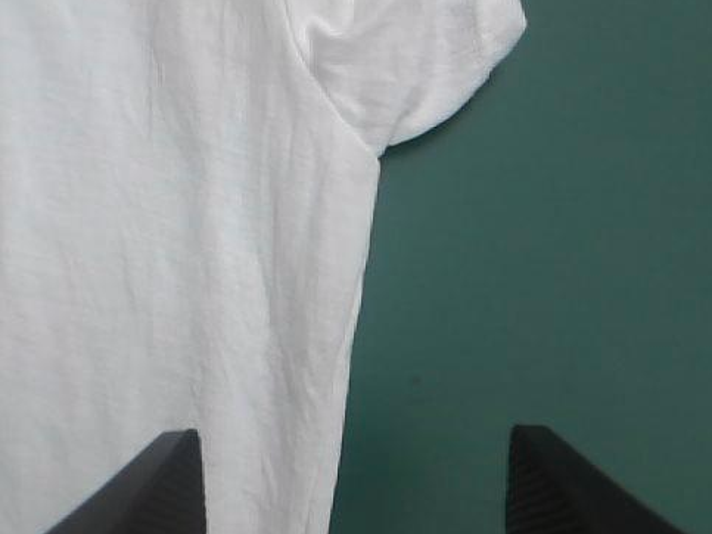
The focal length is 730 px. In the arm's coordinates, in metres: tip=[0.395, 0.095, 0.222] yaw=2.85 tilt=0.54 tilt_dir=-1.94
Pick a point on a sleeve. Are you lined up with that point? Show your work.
Sleeve: pixel (398, 46)
Going straight down, the gripper lands at: (324, 449)
Offset right in the image ~ 0.024 m
Offset up in the image ~ 0.151 m
Image right, in the arm's axes = (cos(yaw), sin(yaw)) = (cos(2.85), sin(2.85)) = (-0.958, 0.287)
Image up, in the arm's axes = (-sin(yaw), cos(yaw)) = (-0.287, -0.958)
Move = offset right * image right + offset up * image up = 0.024 * (-0.958, 0.287) + 0.151 * (-0.287, -0.958) = (-0.066, -0.138) m
Target = tip + move = (0.395, 0.095) + (-0.066, -0.138) = (0.329, -0.043) m
Distance to move = sqrt((-0.066)**2 + (-0.138)**2) = 0.153 m
Lined up (within 0.02 m)? 0.153 >= 0.02, so no
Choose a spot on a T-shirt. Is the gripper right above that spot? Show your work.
T-shirt: pixel (124, 160)
Going straight down, the gripper lands at: (324, 449)
Offset right in the image ~ -0.075 m
Offset up in the image ~ 0.102 m
Image right, in the arm's axes = (cos(yaw), sin(yaw)) = (cos(2.85), sin(2.85)) = (-0.958, 0.287)
Image up, in the arm's axes = (-sin(yaw), cos(yaw)) = (-0.287, -0.958)
Move = offset right * image right + offset up * image up = -0.075 * (-0.958, 0.287) + 0.102 * (-0.287, -0.958) = (0.043, -0.119) m
Target = tip + move = (0.395, 0.095) + (0.043, -0.119) = (0.438, -0.024) m
Distance to move = sqrt(0.043**2 + (-0.119)**2) = 0.127 m
Lined up (within 0.02 m)? 0.127 >= 0.02, so no
